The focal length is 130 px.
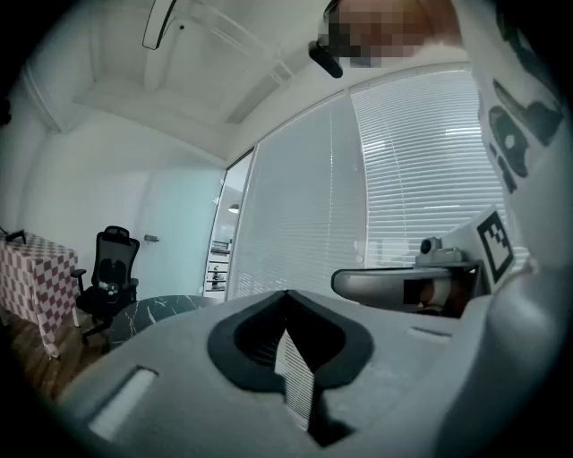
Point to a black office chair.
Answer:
(113, 269)

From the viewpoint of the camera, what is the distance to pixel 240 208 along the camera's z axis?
139.8 cm

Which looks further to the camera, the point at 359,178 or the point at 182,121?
the point at 182,121

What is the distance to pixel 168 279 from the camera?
150.7 centimetres

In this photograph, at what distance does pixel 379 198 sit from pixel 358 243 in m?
0.234

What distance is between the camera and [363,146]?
638mm

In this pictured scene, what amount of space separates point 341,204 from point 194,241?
2.083 meters

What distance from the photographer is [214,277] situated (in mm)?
2313

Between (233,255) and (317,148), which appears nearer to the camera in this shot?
(317,148)

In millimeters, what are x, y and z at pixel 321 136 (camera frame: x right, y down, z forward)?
(268, -679, 878)

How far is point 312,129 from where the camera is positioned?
3.168ft

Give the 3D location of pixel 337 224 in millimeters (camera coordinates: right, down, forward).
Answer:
(261, -11, 663)

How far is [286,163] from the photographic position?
108.6cm

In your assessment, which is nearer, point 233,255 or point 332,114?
point 332,114

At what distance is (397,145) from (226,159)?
2.561m

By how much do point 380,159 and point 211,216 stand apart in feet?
7.456

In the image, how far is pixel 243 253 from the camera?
1171mm

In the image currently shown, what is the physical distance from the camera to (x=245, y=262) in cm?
110.5
